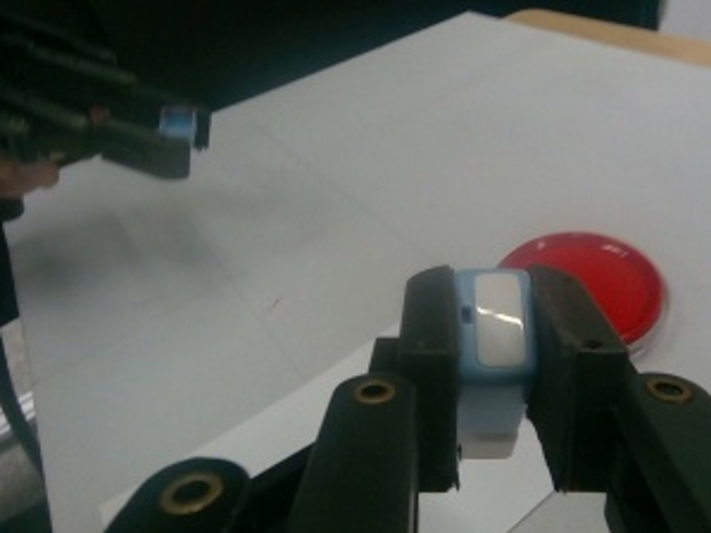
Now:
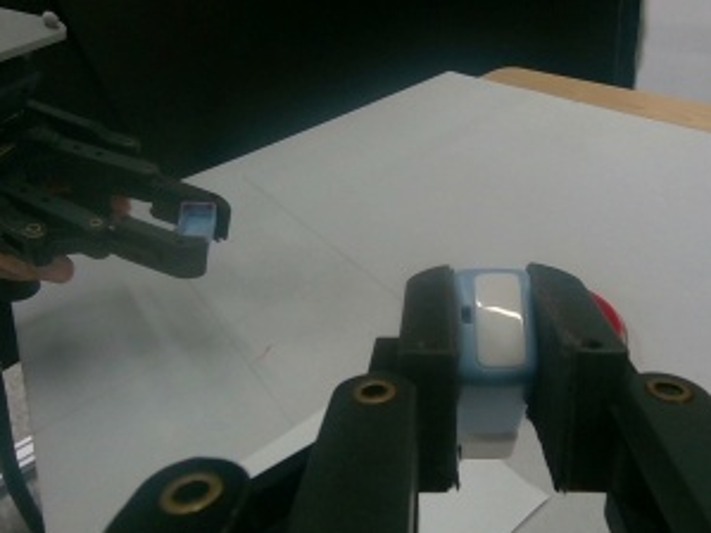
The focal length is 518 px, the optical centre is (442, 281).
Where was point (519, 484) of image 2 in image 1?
hidden
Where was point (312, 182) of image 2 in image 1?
[323, 126]
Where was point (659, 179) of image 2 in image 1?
[698, 127]
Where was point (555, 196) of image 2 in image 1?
[584, 144]
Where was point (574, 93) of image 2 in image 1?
[602, 37]
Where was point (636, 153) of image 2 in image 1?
[671, 99]
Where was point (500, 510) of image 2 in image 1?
[529, 476]
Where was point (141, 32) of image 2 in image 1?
out of view
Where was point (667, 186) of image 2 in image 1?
[706, 135]
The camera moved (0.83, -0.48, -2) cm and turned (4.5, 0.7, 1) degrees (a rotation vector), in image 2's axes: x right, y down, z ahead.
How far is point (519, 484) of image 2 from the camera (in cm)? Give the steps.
Match in image 1: hidden, so can't triangulate
Depth by eye ≈ 21.0 cm
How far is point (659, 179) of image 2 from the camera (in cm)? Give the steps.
Match in image 1: (698, 127)
Lens distortion: small
With the camera's turn undone = (698, 127) rotated by (-4.5, -0.7, -1) degrees = (683, 167)
Shift in x = 683 − 659 = 24 px
Pixels from centre = 683 − 442 = 241 px
Depth = (focal length × move right − pixels from centre × move ahead) ÷ shift = (518 × 0.83 − 241 × (-2)) ÷ 24 = (429.94 − (-482)) ÷ 24 = 911.94 ÷ 24 = 38.0 cm
